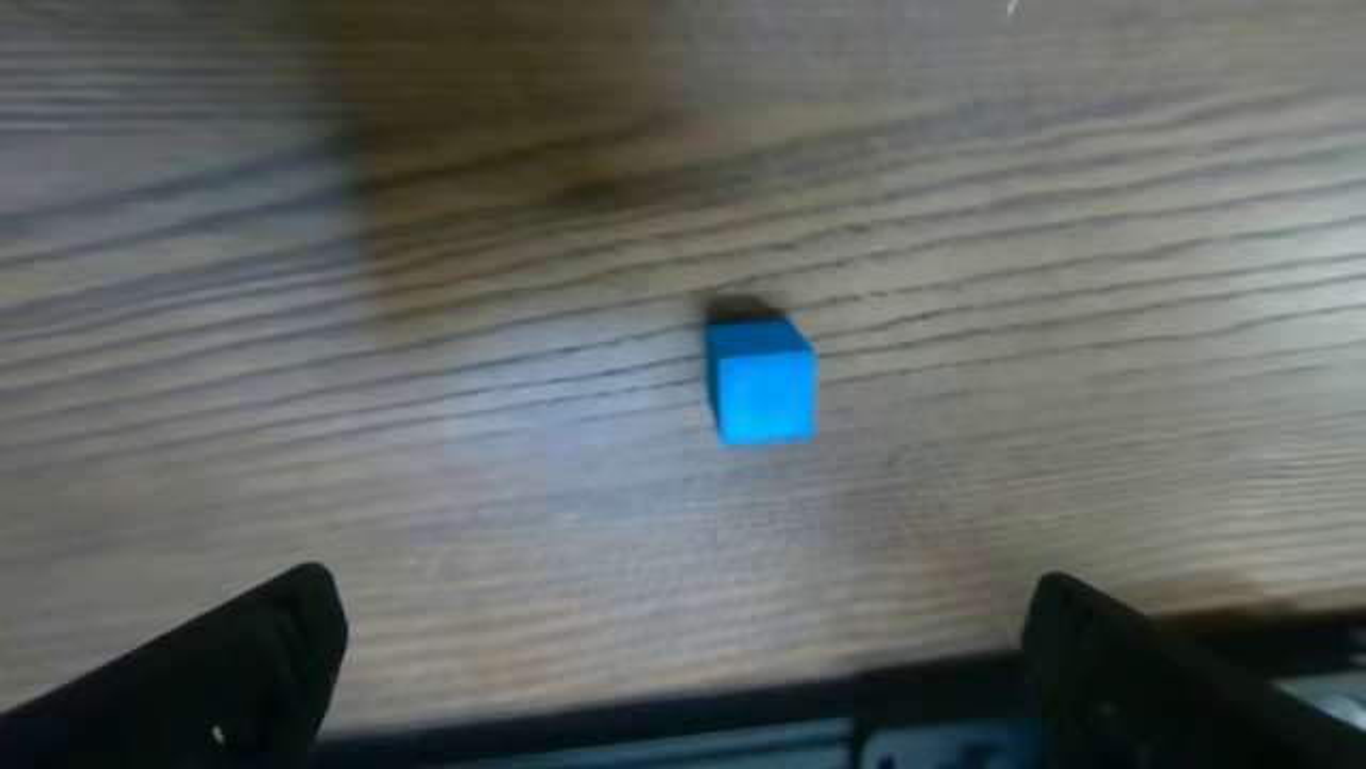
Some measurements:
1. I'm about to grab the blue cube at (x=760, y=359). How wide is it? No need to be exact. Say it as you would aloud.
One inch
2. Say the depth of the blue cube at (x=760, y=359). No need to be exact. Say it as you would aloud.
Seven inches
